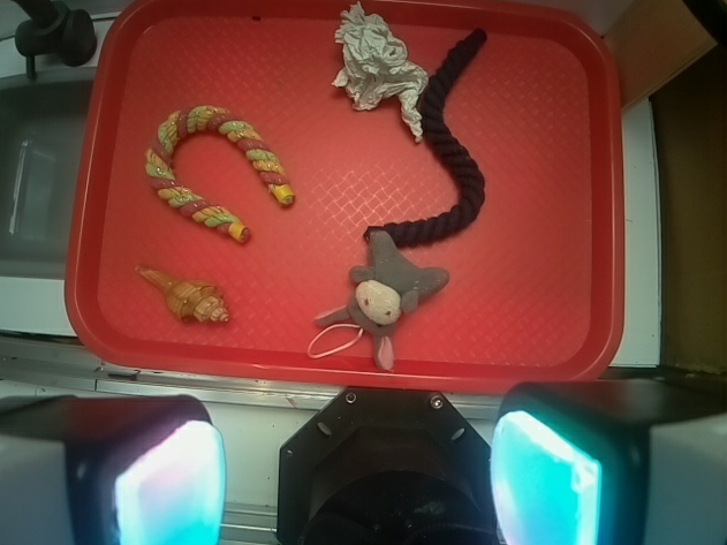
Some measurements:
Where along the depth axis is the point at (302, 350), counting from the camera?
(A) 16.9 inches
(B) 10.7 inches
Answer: (B)
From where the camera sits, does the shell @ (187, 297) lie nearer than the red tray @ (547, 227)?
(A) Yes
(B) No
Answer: (A)
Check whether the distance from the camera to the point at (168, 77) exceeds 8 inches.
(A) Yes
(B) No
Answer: (A)
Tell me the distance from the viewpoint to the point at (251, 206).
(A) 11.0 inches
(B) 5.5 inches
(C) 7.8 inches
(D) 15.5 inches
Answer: (A)
